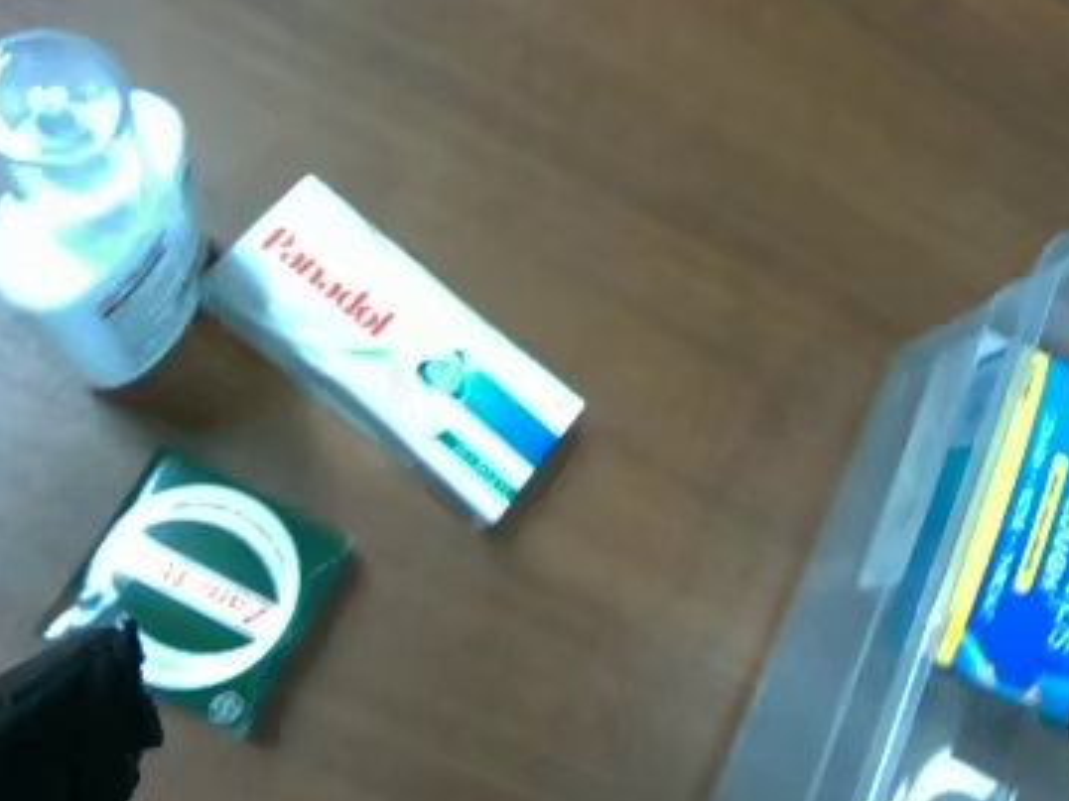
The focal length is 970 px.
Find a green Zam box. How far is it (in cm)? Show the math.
Position in the image: (212, 564)
Edge pixels: (105, 538), (296, 642)
Size in pixels = sqrt((296 - 105)**2 + (642 - 538)**2) = 217 px
Actual size ~ 6.0 cm
Depth = focal length * actual size / size in pixels = 970 * 6.0 / 217 = 26.8 cm
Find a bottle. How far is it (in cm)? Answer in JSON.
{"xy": [93, 245], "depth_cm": 21.8}
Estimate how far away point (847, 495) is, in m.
0.37
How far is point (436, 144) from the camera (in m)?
0.36
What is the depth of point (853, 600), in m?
0.32
